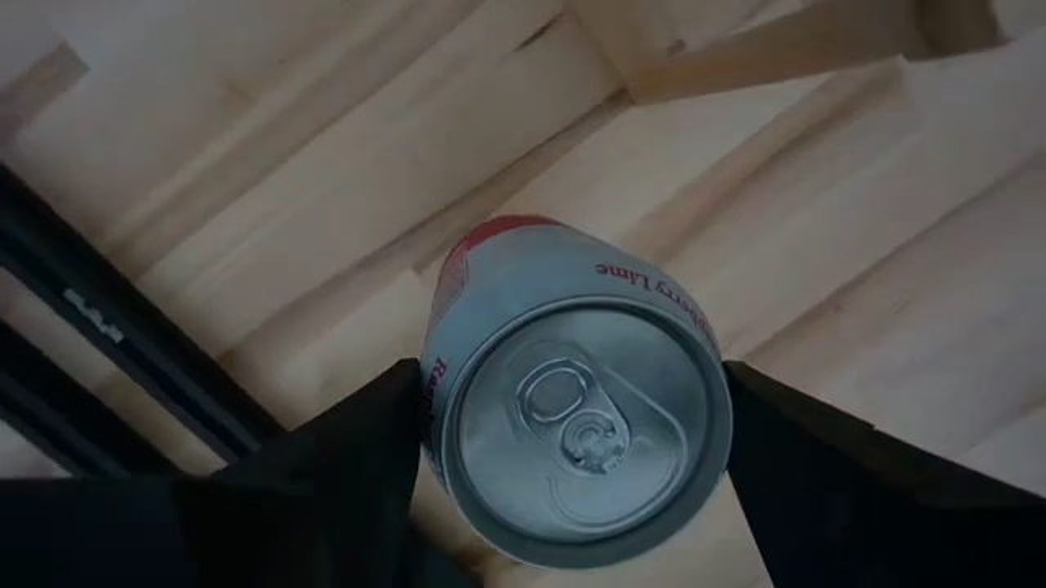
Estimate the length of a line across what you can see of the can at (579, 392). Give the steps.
Physical size ≈ 5.4 cm
Opposite edges: (424, 392), (726, 392)
Size in pixels = 726 - 424 = 302 px
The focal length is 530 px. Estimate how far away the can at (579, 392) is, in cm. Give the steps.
Depth = focal length · physical size / size in pixels = 530 · 5.4 / 302 = 9.5 cm
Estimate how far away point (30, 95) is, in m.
0.202
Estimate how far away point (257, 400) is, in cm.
24.2
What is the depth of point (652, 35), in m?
0.217
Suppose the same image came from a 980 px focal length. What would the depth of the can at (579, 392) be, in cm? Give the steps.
Depth = focal length · physical size / size in pixels = 980 · 5.4 / 302 = 17.5 cm
